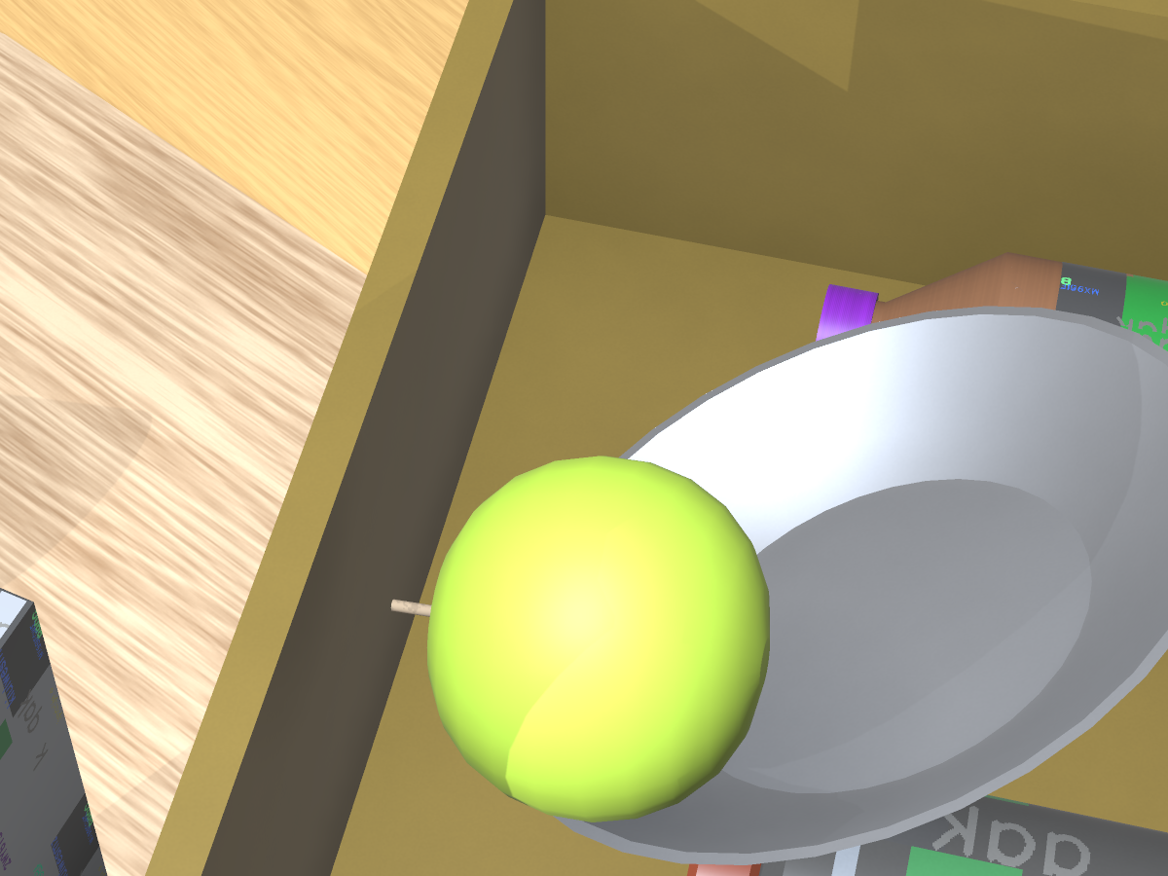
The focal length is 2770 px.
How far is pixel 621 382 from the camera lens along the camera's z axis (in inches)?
29.97

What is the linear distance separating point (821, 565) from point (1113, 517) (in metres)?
0.071

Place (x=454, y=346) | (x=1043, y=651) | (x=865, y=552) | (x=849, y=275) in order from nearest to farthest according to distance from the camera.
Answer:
1. (x=1043, y=651)
2. (x=865, y=552)
3. (x=454, y=346)
4. (x=849, y=275)

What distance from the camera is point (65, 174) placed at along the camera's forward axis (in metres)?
0.808

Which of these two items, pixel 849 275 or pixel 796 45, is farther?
pixel 849 275

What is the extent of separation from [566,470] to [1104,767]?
202 mm

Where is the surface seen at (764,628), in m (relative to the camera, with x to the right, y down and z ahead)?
(0.037, 0.039, 0.561)

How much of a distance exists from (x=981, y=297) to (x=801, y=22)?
85 mm

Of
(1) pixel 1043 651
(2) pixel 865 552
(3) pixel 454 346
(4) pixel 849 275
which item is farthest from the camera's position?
(4) pixel 849 275

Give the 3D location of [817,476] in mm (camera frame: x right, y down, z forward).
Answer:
(55, 9, 659)

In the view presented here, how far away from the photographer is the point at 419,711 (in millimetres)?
698

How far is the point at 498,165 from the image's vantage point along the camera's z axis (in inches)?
27.90

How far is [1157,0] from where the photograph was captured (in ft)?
2.253

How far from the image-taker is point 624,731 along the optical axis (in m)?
0.538

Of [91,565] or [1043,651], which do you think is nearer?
[1043,651]

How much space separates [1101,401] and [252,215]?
28.3 cm

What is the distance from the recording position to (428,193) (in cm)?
64.6

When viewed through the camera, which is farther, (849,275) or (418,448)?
(849,275)

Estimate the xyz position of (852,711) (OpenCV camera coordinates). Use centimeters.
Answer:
(5.8, 5.9, 59.6)

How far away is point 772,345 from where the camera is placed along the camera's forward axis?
770 mm

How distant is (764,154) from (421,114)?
0.121m

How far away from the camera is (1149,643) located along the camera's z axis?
1.793 feet

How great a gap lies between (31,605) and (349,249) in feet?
1.056
